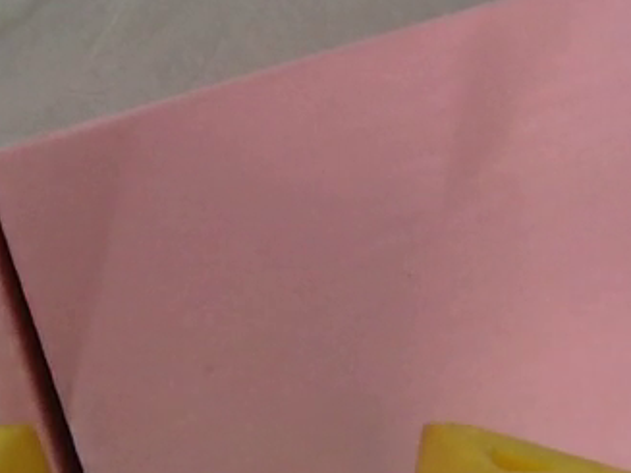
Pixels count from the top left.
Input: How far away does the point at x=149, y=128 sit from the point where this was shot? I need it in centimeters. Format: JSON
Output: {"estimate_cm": 9.9}
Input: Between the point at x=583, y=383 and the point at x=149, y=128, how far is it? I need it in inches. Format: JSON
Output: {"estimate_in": 2.9}
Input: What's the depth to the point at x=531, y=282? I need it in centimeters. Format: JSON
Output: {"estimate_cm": 11.8}
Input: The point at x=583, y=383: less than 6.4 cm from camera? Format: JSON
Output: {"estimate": false}
